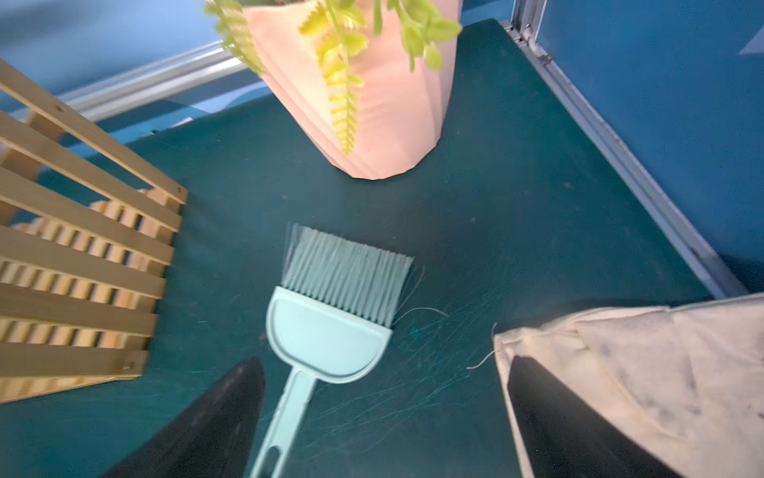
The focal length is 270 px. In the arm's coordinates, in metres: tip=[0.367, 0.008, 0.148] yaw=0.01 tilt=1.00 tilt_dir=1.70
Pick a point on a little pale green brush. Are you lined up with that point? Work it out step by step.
Little pale green brush: pixel (332, 306)
Spot straight below the gripper: (416, 385)
Gap right in the image: about -0.075 m
Gap up in the image: about 0.061 m
Image right, in the arm's axes = (cos(yaw), sin(yaw)) = (cos(0.01), sin(0.01)) = (1.000, 0.010)
Image up, in the arm's axes = (-sin(yaw), cos(yaw)) = (-0.010, 1.000)
Move = gap right * image right + gap up * image up = -0.075 * (1.000, 0.010) + 0.061 * (-0.010, 1.000) = (-0.076, 0.060) m
Target = tip + move = (0.367, 0.008) + (-0.076, 0.060) = (0.291, 0.068) m
Distance to move = sqrt((-0.076)^2 + 0.060^2) = 0.097 m
Lined up (within 0.02 m)? 0.097 >= 0.02, so no
